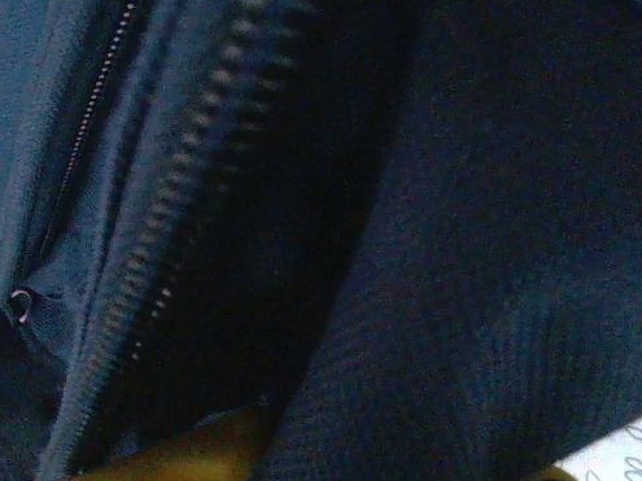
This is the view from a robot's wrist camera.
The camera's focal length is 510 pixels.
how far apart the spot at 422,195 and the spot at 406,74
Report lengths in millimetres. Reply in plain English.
The real-world distance between the spot at 422,195 and the spot at 406,74 is approximately 16 millimetres.

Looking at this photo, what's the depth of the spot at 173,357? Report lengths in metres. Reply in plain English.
In camera coordinates, the spot at 173,357 has a depth of 0.078 metres.

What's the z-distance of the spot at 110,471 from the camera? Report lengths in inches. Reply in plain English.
The camera sees the spot at 110,471 at a depth of 2.6 inches.

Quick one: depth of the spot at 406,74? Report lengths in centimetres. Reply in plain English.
The estimated depth of the spot at 406,74 from the camera is 6.5 centimetres.

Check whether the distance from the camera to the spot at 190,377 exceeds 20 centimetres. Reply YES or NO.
NO

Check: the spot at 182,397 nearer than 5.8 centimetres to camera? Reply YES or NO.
NO

